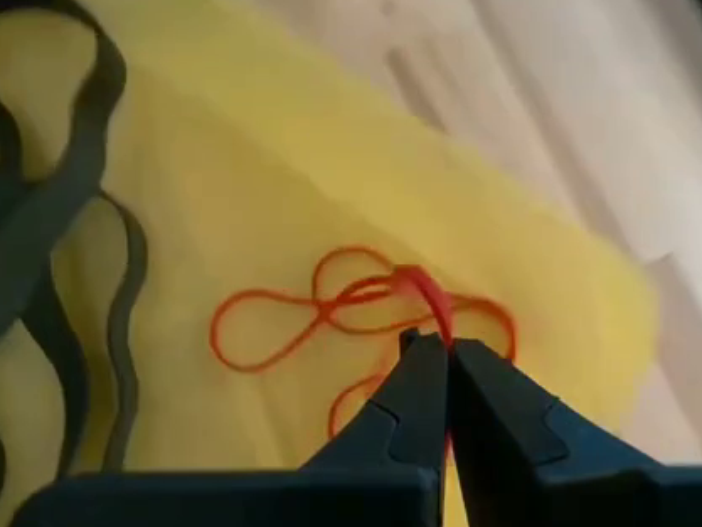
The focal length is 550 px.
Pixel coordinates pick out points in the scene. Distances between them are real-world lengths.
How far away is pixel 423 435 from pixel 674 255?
7.26 inches

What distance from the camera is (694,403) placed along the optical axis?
19.4 centimetres

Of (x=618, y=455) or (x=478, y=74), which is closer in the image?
(x=618, y=455)

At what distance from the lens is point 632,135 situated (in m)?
0.214

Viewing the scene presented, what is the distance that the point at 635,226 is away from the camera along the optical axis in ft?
0.674

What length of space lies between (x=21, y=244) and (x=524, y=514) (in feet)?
0.551

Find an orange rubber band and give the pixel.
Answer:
[324,312]

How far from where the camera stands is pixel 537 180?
206 mm

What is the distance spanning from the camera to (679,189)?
0.211 metres

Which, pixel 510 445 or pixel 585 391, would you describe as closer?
pixel 510 445

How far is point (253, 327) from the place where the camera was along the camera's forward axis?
188 millimetres

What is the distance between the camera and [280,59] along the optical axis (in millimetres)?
208

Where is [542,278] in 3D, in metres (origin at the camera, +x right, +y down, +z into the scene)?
(0.071, 0.006, 0.198)

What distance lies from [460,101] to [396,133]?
0.030 m

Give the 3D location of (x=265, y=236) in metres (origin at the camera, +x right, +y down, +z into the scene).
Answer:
(-0.029, -0.009, 0.195)

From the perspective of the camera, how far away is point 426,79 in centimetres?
21.2

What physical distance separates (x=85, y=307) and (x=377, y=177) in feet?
0.350
